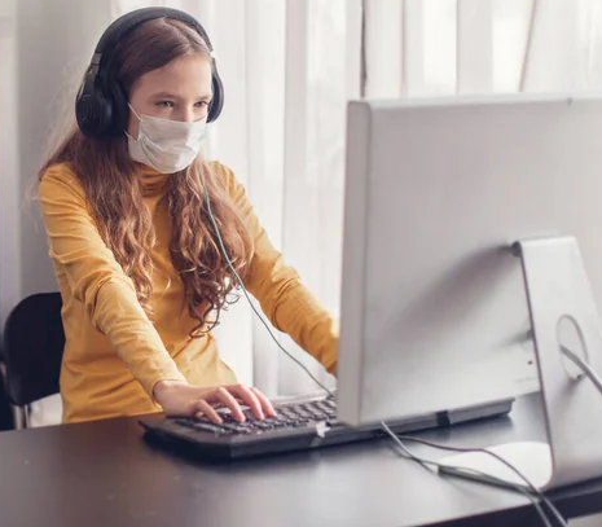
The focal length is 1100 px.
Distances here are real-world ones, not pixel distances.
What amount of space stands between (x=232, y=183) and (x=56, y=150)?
1.00 feet

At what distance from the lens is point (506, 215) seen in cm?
109

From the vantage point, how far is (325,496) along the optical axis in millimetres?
1108

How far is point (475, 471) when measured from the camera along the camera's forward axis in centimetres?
117

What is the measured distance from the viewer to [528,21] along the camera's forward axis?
6.73 feet

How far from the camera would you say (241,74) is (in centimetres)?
243

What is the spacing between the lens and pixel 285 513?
1.06 m

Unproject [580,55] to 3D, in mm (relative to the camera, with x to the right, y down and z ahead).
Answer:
(497, -371, 1980)

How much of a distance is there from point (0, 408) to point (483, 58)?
139 centimetres

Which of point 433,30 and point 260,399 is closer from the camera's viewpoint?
point 260,399

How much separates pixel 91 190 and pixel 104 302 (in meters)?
0.26

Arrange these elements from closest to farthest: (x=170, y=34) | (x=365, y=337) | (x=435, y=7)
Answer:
(x=365, y=337)
(x=170, y=34)
(x=435, y=7)

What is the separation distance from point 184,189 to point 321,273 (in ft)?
2.34

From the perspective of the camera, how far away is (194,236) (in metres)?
1.76

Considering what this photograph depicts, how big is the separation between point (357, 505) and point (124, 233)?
733 mm

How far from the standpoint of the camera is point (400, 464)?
47.8 inches

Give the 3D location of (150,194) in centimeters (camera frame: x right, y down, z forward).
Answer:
(-24, -11, 179)

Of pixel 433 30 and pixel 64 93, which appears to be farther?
pixel 64 93

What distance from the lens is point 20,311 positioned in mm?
1742

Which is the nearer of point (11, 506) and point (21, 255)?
point (11, 506)

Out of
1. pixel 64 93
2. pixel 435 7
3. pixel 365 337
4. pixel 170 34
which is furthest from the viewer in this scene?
pixel 64 93

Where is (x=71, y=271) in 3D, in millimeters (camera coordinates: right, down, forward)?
(-332, 11, 1592)

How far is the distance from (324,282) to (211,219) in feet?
2.32
